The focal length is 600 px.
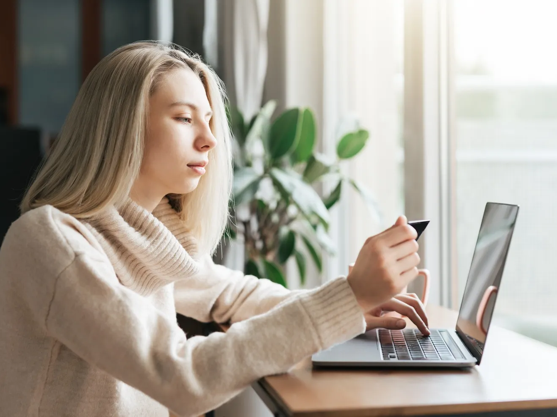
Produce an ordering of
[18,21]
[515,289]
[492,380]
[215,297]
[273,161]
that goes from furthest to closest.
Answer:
[18,21]
[273,161]
[515,289]
[215,297]
[492,380]

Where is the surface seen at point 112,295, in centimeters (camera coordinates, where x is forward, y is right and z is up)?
(78, -22, -11)

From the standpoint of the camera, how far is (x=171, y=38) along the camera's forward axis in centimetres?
371

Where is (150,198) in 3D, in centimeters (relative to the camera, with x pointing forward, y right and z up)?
(105, -22, 2)

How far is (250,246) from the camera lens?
217 centimetres

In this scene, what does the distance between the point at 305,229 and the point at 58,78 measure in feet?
11.7

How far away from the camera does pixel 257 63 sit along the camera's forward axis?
7.72 ft

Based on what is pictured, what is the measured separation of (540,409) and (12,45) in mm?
5002

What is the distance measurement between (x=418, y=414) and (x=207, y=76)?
0.71m

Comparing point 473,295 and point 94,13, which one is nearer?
point 473,295

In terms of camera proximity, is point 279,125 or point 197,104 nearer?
point 197,104

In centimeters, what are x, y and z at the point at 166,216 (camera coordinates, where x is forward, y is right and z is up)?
(112, -21, -2)

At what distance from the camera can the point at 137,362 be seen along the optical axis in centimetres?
75

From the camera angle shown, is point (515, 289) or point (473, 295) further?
point (515, 289)

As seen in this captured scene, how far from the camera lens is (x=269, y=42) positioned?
8.15 feet

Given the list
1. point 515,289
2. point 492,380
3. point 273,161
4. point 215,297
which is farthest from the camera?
point 273,161

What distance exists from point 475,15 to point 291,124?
0.63 m

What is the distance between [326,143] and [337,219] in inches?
12.8

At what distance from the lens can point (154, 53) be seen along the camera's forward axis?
1.03m

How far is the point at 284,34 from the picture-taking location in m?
2.39

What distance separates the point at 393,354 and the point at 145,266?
414mm

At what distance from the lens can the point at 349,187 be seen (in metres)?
2.45

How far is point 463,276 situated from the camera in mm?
1746
